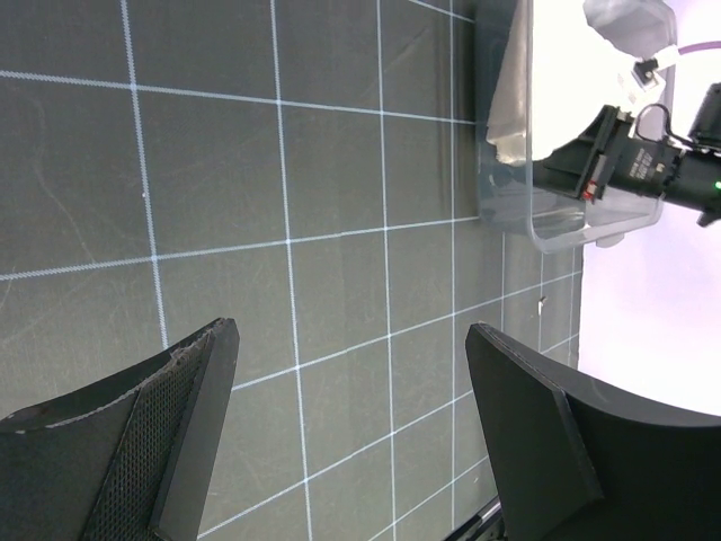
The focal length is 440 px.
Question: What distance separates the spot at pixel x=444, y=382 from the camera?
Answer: 518 mm

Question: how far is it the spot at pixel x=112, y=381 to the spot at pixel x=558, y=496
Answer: 91 mm

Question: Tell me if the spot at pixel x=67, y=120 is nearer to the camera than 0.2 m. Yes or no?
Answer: no

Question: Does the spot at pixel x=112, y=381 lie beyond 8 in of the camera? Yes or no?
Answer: no

